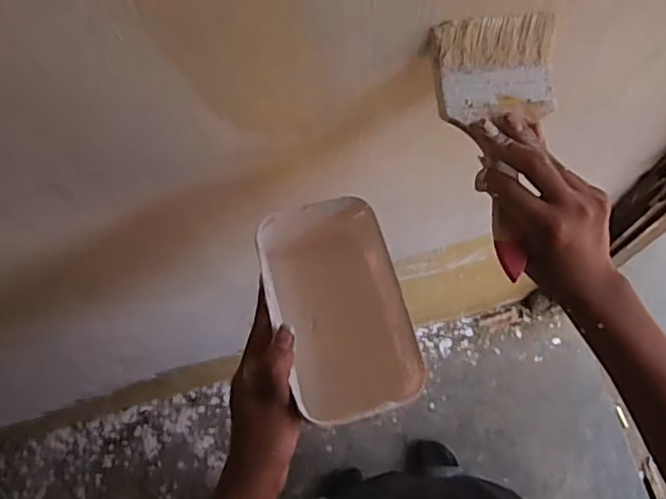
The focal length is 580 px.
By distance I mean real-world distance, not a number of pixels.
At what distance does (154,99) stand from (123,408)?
1.278m

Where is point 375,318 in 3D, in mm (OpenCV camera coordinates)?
(39, 64, 533)

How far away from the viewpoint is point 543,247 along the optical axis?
42.4 cm

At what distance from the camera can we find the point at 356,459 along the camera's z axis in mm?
1464

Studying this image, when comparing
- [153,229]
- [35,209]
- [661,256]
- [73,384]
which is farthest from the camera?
[661,256]

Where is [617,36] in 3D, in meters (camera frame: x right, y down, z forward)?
(0.242, -0.181, 0.486)

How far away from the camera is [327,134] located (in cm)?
52.4

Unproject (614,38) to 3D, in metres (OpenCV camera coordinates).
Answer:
(0.239, -0.179, 0.487)

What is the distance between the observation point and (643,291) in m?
1.626

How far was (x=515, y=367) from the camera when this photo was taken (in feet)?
4.924

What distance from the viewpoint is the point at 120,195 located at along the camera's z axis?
543 mm

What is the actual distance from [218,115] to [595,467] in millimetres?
1355

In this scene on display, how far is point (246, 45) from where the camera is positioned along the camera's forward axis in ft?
1.314

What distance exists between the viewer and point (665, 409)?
1.403 feet

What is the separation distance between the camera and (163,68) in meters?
0.408

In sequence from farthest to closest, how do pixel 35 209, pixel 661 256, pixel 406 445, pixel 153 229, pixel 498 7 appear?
1. pixel 661 256
2. pixel 406 445
3. pixel 153 229
4. pixel 35 209
5. pixel 498 7

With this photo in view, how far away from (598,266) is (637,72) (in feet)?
0.768

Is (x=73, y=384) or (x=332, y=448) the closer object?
(x=73, y=384)

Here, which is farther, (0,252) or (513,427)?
(513,427)

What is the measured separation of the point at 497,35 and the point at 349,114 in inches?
5.42

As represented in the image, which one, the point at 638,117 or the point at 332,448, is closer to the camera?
the point at 638,117

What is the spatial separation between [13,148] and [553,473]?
4.651 ft

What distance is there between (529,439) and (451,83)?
1.266 m
